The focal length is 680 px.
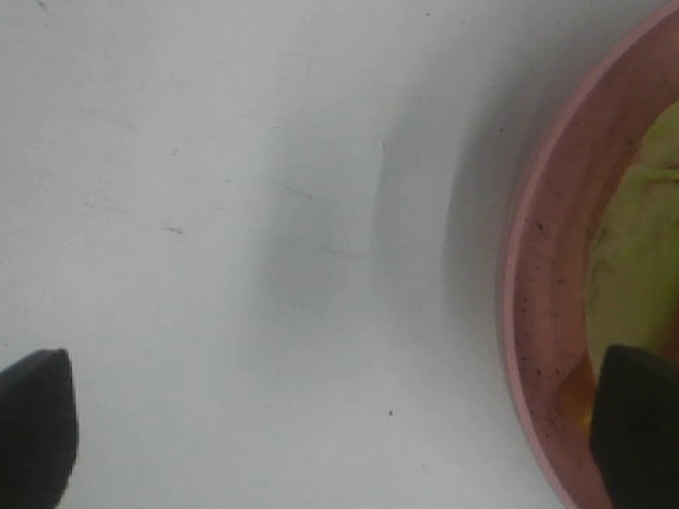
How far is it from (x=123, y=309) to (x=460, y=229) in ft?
0.386

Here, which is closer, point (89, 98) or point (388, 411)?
point (89, 98)

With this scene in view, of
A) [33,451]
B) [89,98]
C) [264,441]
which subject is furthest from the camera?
[264,441]

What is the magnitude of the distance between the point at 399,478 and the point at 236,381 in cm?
6.8

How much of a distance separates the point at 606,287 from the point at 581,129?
1.99 inches

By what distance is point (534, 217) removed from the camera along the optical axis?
226 mm

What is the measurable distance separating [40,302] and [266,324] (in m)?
0.075

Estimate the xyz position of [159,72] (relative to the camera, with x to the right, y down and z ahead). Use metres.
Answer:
(-0.058, -0.059, 0.218)

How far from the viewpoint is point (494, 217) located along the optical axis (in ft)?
0.768

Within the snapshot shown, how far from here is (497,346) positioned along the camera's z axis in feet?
0.790

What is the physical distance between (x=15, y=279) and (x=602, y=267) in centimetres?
19.0

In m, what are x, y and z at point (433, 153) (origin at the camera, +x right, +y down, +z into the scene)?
(0.032, -0.034, 0.229)

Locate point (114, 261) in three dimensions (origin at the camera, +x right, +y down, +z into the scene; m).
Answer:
(-0.075, 0.002, 0.227)

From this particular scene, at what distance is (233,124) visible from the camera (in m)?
0.223

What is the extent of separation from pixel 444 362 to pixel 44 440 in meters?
0.157

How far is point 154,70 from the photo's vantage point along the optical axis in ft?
0.716

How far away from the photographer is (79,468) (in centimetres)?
23.8

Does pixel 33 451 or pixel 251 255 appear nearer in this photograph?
pixel 33 451

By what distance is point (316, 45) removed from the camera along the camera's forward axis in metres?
0.221

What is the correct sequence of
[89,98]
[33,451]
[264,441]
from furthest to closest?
[264,441], [89,98], [33,451]

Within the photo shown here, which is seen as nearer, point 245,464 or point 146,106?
point 146,106

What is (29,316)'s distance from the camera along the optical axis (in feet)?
0.748

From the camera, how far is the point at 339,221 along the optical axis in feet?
0.755
